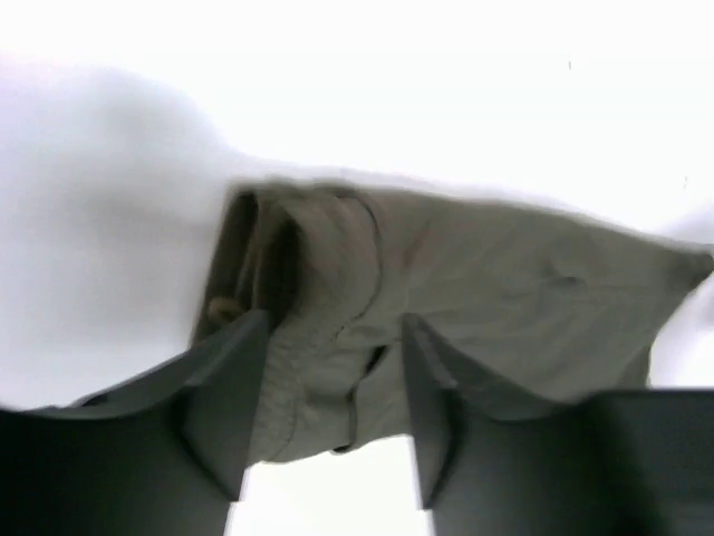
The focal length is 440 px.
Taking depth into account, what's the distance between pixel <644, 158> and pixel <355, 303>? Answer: About 11.6 in.
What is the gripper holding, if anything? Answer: The gripper doesn't appear to be holding anything, though its fingers are over a dark grey-green piece of fabric.
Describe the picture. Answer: A crumpled, dark grey-green piece of fabric, possibly a garment, lies on a white surface, with two black gripper fingers in front of it at the bottom of the view.
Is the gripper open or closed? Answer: The gripper is open, with a clear gap between its two fingers.
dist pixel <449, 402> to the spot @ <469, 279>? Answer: About 9.2 in.
